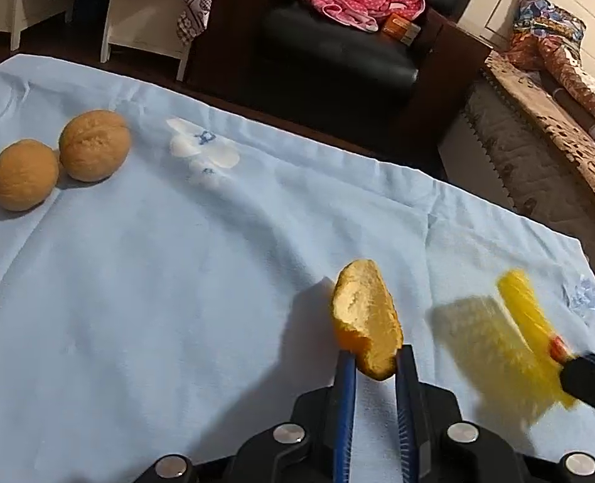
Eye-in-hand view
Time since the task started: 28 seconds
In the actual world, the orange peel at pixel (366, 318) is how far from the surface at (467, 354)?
7 centimetres.
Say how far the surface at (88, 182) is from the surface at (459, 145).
119 centimetres.
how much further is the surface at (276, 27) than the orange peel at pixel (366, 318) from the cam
93 centimetres.
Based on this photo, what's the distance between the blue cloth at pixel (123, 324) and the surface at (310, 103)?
120 centimetres.
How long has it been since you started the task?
It has been 28 seconds since the task started.
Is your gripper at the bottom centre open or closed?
It is partly closed, with its jaws around a piece of peel.
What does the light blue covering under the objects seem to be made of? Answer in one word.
Fabric
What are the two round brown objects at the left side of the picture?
They look like walnuts.
